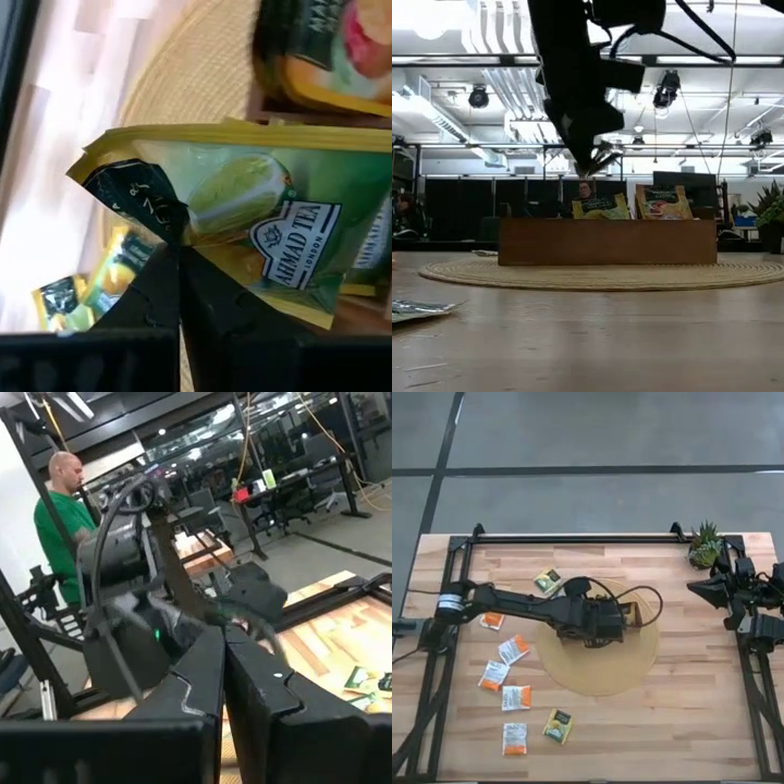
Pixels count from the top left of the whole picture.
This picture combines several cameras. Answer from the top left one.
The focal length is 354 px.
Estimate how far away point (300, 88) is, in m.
0.12
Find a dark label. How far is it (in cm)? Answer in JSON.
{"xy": [162, 222], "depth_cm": 10.5}
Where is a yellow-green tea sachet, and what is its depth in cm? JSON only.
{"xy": [277, 207], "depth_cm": 9.3}
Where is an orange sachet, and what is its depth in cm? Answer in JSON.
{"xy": [353, 54], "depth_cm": 12.6}
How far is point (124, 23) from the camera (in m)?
0.27
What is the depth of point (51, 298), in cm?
31.2
